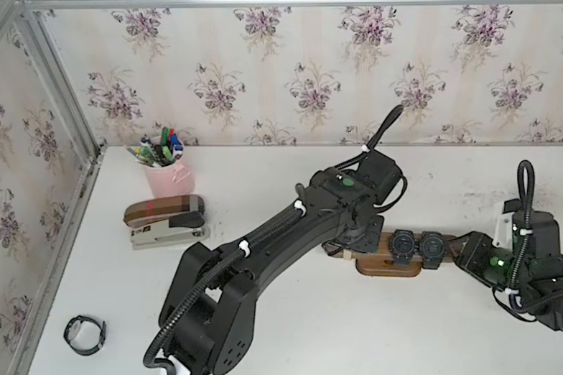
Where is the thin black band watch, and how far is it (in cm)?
(72, 327), 89.9 cm
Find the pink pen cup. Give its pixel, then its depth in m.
(174, 179), 1.049 m
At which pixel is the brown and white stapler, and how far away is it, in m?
(169, 220), 1.022 m
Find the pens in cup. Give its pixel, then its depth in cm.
(163, 152), 103.4 cm
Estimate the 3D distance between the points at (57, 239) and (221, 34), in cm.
55.0
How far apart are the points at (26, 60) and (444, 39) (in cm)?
82.3
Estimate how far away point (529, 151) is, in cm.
122.7
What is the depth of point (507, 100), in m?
1.184
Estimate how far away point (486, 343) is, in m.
0.911
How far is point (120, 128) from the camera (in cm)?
120.9
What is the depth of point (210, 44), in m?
1.057
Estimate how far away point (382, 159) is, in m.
0.762
